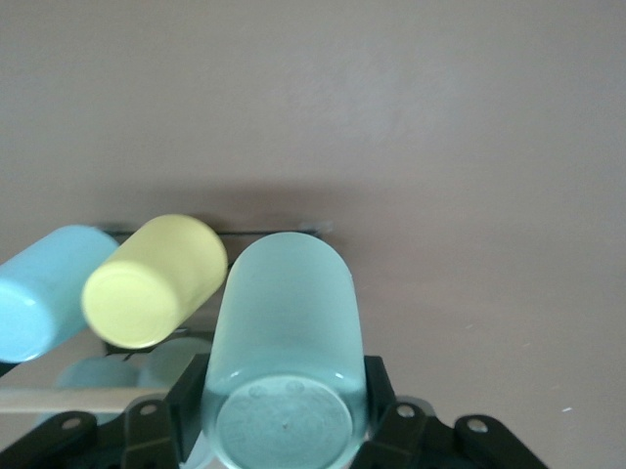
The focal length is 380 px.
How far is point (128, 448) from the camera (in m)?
0.094
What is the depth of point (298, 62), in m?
0.337
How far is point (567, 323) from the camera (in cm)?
40.3
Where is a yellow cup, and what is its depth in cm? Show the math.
Location: (170, 266)
Edges: (100, 335), (208, 227)
Size in pixels = sqrt((208 - 100)^2 + (335 - 227)^2) = 153 px
Actual size: about 9.9 cm
Distance from the camera = focal length * actual size / size in pixels = 380 * 9.9 / 153 = 24.6 cm
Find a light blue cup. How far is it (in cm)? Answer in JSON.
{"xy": [42, 280], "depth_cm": 23.1}
